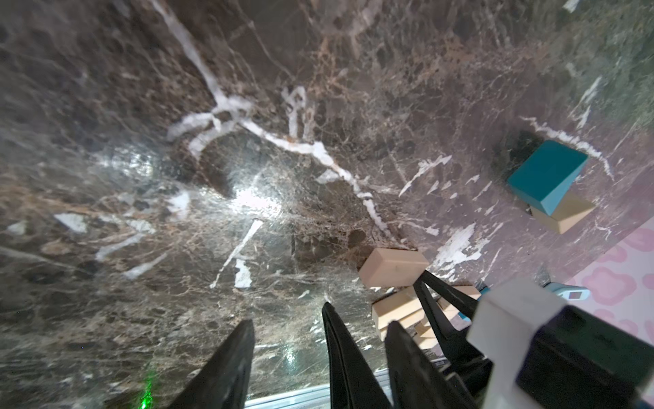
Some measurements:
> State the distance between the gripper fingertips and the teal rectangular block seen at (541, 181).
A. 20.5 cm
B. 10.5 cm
A
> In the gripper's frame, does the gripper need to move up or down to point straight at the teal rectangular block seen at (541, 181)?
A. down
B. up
B
